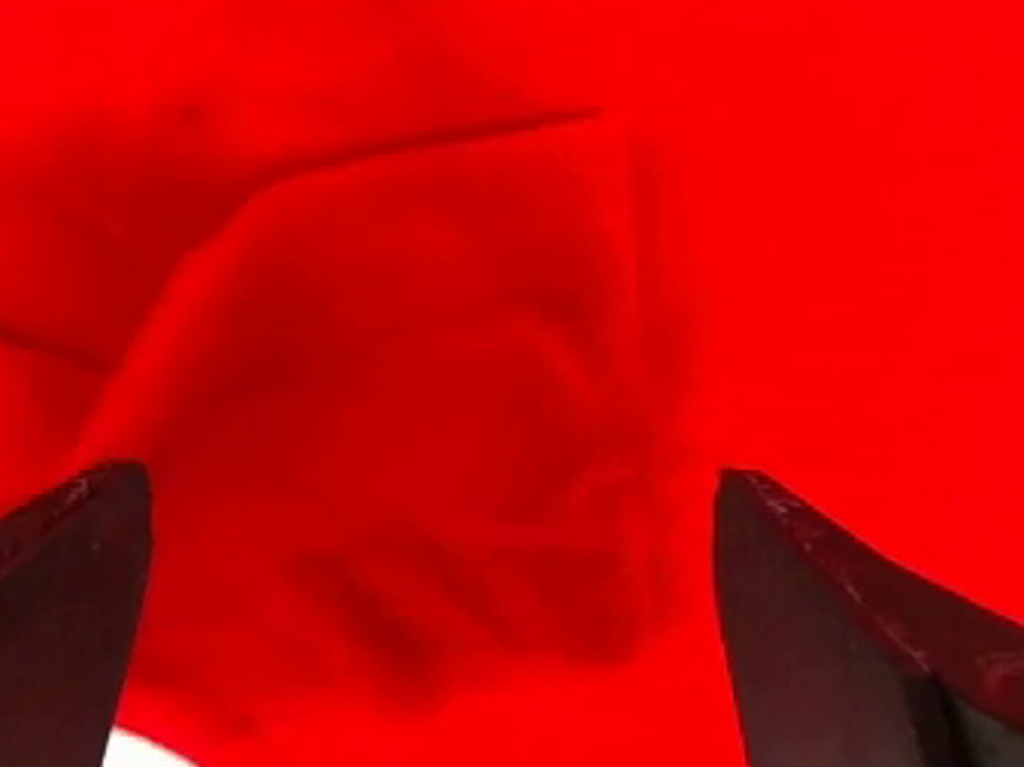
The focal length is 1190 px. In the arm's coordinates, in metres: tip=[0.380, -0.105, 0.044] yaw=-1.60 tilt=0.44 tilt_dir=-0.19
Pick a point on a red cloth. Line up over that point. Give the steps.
Red cloth: at (434, 89)
Going straight down, the gripper lands at: (417, 380)
Error right in the picture ≈ 0.004 m
Error up in the picture ≈ 0.044 m
Picture right, in the arm's axes = (cos(yaw), sin(yaw)) = (cos(-1.60), sin(-1.60)) = (-0.029, -1.000)
Picture up, in the arm's axes = (-sin(yaw), cos(yaw)) = (1.000, -0.029)
Move = error right × picture right + error up × picture up = 0.004 × (-0.029, -1.000) + 0.044 × (1.000, -0.029) = (0.044, -0.005) m
Target = tip + move = (0.380, -0.105) + (0.044, -0.005) = (0.424, -0.110) m
Length of the move = √(0.044² + (-0.005)²) = 0.044 m
Lined up before the move (within 0.02 m)? 0.044 ≥ 0.02, so no
